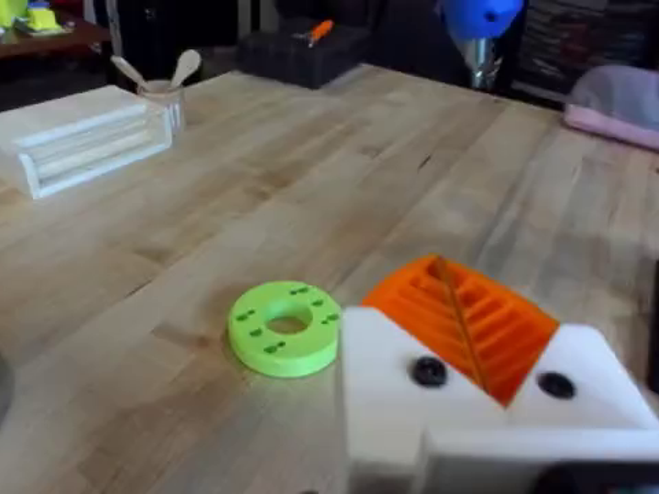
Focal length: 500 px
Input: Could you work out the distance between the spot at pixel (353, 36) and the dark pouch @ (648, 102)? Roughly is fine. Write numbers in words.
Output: twenty inches
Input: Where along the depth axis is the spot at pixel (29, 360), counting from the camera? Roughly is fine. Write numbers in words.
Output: fourteen inches
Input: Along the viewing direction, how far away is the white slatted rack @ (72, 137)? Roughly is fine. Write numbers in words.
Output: twenty-two inches
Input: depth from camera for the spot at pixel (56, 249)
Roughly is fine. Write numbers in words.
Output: eighteen inches
